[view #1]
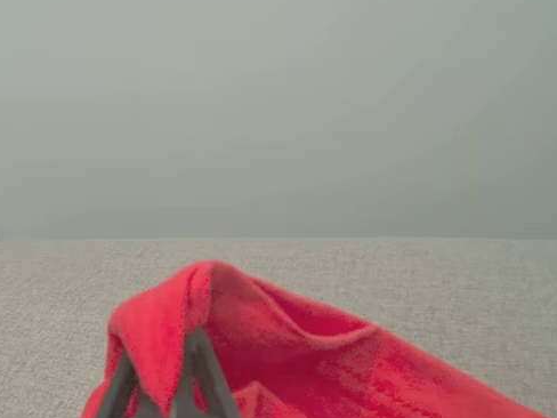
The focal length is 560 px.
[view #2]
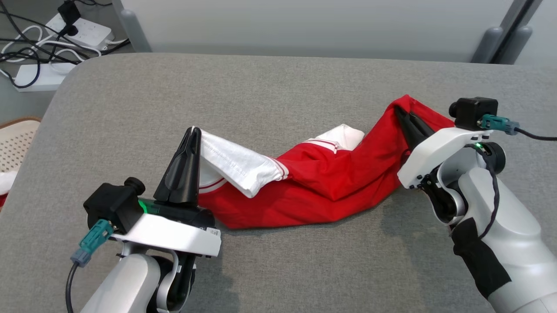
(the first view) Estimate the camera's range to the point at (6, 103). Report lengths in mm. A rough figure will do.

Its depth is about 664 millimetres.

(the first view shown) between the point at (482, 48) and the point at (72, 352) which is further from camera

Looks like the point at (482, 48).

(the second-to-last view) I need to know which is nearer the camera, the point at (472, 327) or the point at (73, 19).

Looks like the point at (472, 327).

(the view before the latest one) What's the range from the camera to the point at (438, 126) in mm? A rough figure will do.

580 millimetres or so.

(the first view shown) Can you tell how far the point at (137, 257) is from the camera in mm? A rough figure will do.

Approximately 356 millimetres.

